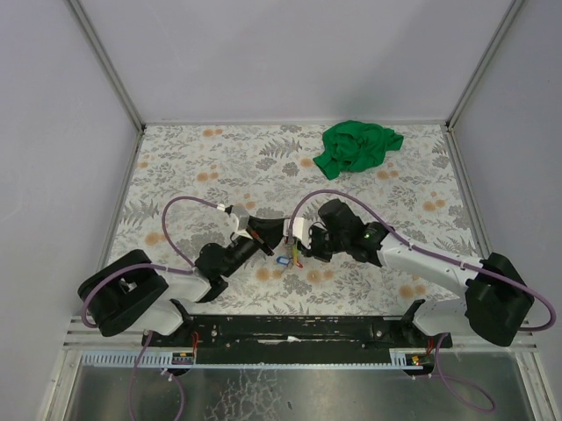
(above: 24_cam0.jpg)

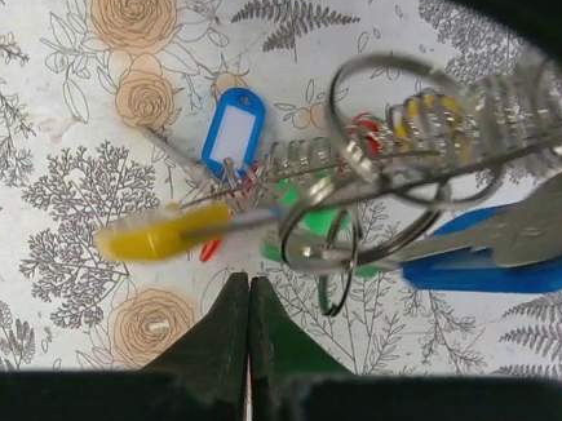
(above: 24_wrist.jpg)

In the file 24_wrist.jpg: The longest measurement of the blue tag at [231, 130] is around 0.043 m.
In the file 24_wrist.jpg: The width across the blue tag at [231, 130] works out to 0.023 m.
